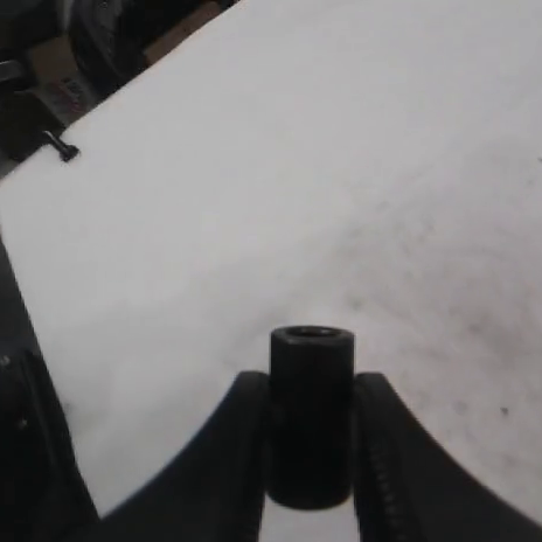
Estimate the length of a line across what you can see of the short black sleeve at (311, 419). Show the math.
True size ≈ 3.4 cm
Edges: (311, 326), (311, 509)
Size in the image = 509 - 326 = 183 px
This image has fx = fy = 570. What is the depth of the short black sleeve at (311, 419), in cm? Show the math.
Depth = focal length · true size / size in the image = 570 · 3.4 / 183 = 10.6 cm
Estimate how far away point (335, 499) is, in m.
0.108
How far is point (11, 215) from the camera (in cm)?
65.0
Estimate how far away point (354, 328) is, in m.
0.414
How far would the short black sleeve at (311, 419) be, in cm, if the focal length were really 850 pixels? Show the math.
Depth = focal length · true size / size in the image = 850 · 3.4 / 183 = 15.8 cm
